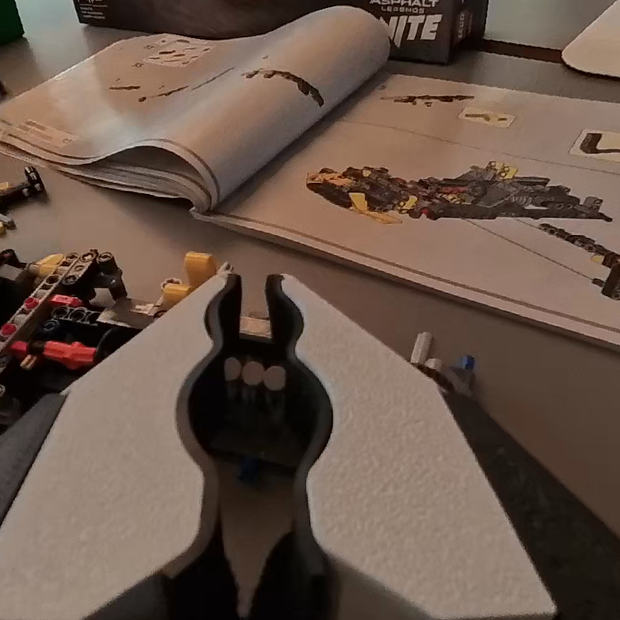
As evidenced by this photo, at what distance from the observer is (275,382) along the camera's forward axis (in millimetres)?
197

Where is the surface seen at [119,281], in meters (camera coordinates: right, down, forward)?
(-0.091, -0.013, 0.277)

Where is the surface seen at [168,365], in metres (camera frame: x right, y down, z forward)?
(-0.025, 0.010, 0.100)

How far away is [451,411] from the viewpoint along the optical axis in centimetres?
9.3

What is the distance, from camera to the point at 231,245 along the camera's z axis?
1.018 ft

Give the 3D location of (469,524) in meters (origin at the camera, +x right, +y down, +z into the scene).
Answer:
(0.019, 0.027, 0.075)

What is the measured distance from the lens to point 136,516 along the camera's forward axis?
72 millimetres

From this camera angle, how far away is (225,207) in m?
0.329

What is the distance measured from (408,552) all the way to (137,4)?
0.590 metres

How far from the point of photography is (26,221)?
1.134 feet

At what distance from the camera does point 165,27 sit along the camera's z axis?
0.549 meters

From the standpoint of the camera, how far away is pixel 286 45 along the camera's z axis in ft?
1.280

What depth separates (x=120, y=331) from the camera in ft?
0.687
